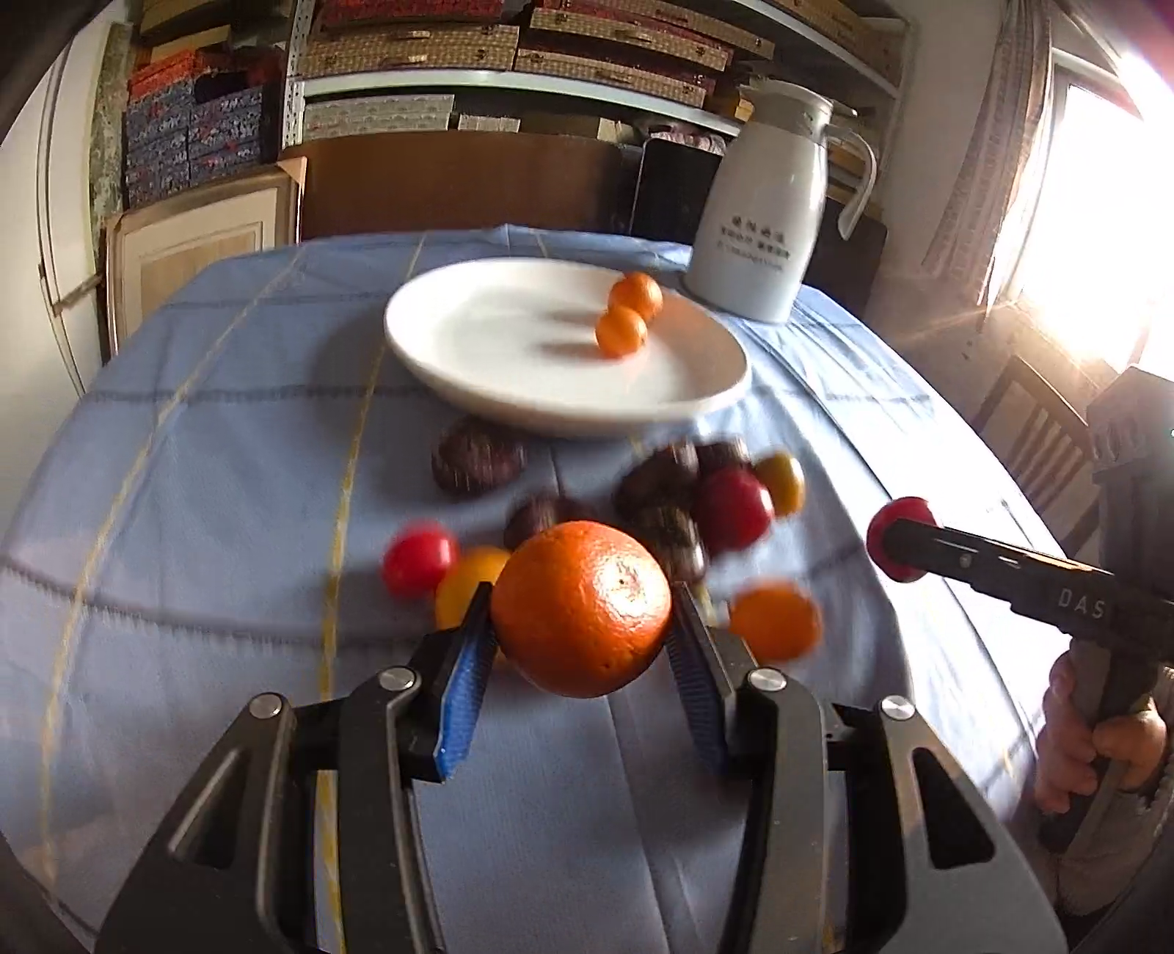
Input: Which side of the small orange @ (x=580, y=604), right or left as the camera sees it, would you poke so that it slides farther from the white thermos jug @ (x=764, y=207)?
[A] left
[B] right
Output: [B]
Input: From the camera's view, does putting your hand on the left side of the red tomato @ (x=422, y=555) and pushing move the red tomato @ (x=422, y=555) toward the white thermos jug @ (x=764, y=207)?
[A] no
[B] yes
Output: [B]
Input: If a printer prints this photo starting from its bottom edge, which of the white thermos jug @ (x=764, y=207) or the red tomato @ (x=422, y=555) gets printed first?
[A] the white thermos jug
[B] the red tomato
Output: [B]
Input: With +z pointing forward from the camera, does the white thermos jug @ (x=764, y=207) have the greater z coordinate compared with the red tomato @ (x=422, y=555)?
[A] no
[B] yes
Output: [B]
